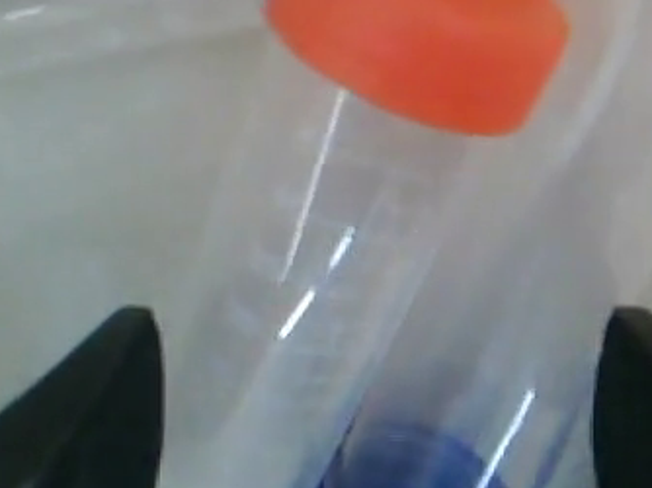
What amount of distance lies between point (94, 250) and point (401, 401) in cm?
5.4

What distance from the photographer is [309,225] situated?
149mm

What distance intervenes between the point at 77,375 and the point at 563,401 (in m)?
0.09

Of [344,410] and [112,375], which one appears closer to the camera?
[112,375]

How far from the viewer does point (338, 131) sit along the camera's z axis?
145mm

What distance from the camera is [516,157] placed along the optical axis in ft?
0.48

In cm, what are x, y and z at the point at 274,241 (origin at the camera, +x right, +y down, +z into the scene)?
(-0.8, -0.1, 15.0)

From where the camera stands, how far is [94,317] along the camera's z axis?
155mm

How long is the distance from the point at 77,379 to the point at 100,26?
64 mm

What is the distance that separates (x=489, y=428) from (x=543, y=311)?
0.02m

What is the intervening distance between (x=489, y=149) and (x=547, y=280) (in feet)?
0.08

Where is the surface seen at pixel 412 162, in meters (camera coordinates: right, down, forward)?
(0.013, -0.012, 0.146)

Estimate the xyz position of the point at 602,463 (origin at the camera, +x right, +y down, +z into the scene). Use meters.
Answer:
(0.033, 0.026, 0.118)

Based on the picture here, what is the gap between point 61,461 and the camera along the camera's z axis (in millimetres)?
90

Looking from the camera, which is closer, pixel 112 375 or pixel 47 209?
pixel 112 375

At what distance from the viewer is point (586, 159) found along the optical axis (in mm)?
147

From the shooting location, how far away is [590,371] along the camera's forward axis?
15.8cm

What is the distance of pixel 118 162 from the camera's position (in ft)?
0.49

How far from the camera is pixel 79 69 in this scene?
0.14m

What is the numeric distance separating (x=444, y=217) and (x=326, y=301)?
22 mm
